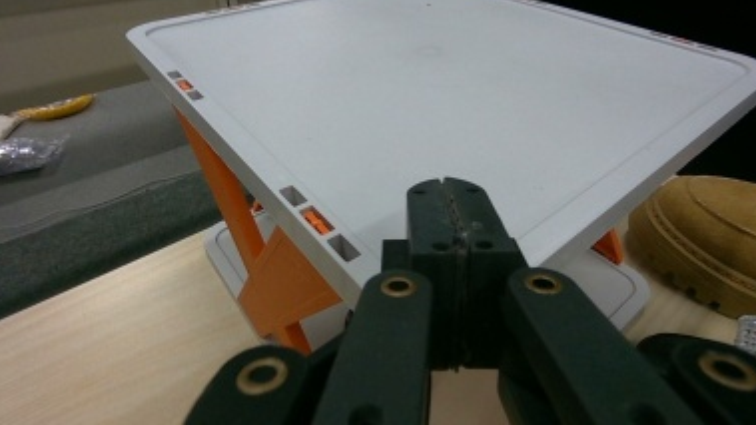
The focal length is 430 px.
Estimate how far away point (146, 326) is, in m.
0.285
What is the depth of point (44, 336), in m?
0.277
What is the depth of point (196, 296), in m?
0.305
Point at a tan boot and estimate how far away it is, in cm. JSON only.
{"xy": [733, 236], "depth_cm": 28.7}
